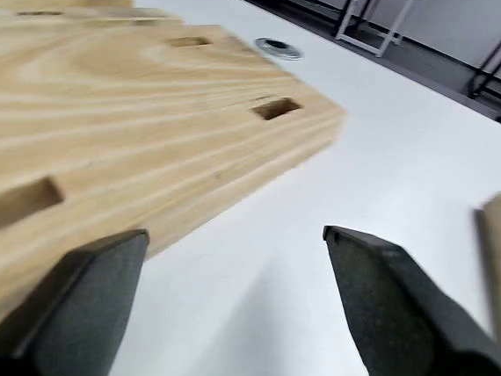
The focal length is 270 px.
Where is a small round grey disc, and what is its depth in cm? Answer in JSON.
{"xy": [275, 47], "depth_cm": 33.5}
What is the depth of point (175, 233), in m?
0.123
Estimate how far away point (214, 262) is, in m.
0.125
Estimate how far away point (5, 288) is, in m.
0.075
